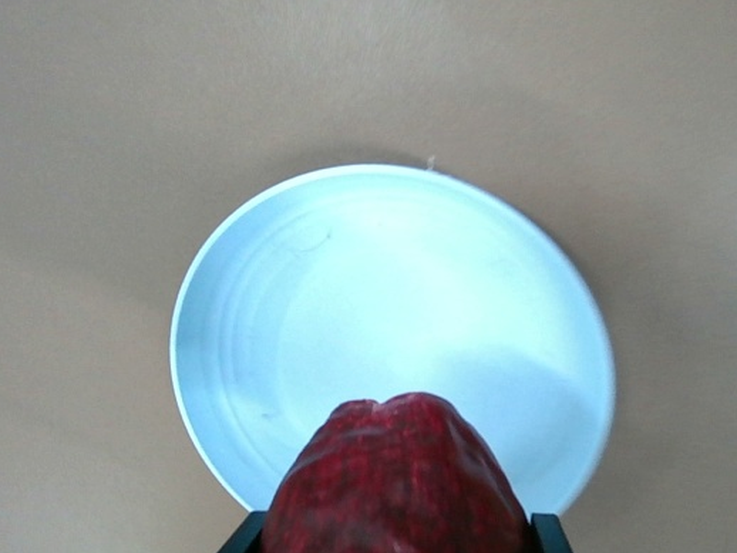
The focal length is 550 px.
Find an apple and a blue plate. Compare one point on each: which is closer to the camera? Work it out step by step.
Apple: pixel (390, 484), depth: about 12.3 cm
Blue plate: pixel (390, 313), depth: about 25.8 cm
Compare the depths: 12.3 < 25.8
Closer: apple
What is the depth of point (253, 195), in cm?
24.8
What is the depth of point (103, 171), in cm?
25.2
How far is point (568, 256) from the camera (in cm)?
24.2
